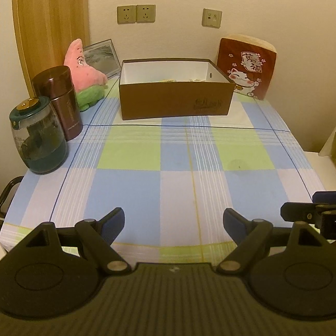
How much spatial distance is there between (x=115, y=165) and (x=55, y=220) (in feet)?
0.608

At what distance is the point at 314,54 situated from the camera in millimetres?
703

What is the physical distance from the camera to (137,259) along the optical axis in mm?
292

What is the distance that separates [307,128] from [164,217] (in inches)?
51.26

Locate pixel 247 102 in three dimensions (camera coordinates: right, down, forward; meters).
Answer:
(0.314, -0.259, 0.681)

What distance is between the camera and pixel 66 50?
527 mm

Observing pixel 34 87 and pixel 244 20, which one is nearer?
pixel 34 87

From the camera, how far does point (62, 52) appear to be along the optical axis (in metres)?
0.502

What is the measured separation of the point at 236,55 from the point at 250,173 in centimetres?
49.3

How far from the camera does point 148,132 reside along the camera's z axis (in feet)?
1.733

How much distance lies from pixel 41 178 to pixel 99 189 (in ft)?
0.532

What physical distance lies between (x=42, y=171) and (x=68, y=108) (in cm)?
17.5

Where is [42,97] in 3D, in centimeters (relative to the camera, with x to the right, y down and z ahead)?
(-28.8, -15.7, 35.0)

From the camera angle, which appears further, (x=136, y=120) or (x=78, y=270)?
(x=136, y=120)

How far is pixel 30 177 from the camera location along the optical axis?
0.393m

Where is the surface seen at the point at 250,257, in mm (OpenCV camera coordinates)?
(31, 34, 63)

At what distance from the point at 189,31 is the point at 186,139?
22.86 inches

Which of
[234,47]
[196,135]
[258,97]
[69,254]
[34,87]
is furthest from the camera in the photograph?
[258,97]

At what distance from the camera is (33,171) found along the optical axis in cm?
38.8

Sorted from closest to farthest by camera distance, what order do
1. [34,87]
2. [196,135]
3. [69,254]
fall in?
1. [69,254]
2. [34,87]
3. [196,135]

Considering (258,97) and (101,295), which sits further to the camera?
(258,97)

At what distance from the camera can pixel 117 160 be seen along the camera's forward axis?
448 mm

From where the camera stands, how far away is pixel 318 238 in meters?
0.061
